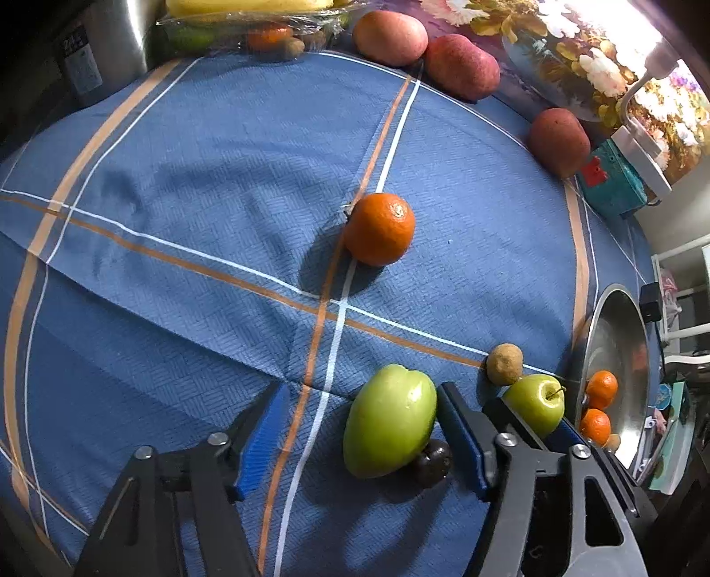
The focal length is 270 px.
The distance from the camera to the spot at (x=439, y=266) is 152 millimetres.
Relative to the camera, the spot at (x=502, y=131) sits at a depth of 203 millimetres.
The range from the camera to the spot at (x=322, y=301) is 132 millimetres.
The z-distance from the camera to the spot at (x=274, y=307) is 124 millimetres.
